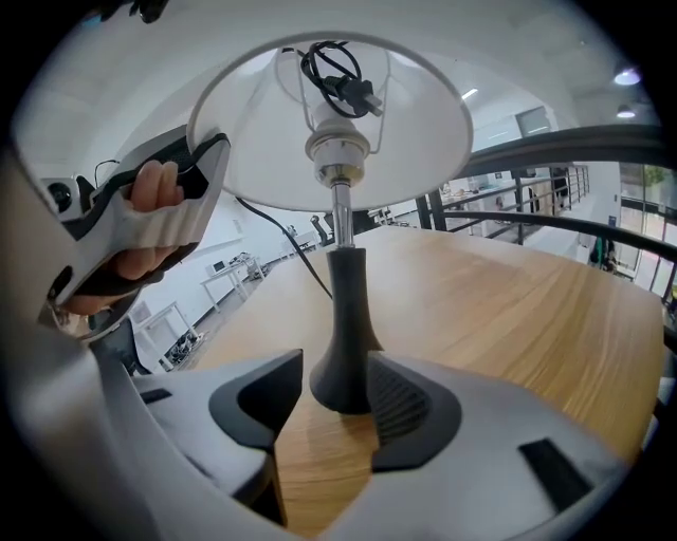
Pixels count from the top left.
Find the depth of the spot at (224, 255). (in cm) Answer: 399.2 centimeters
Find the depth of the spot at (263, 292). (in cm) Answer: 56.4 centimeters
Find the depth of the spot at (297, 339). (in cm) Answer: 26.6 centimeters
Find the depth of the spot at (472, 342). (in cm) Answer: 14.6 centimeters
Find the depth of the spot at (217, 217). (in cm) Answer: 391.0 centimeters
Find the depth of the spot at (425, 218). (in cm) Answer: 91.6 centimeters
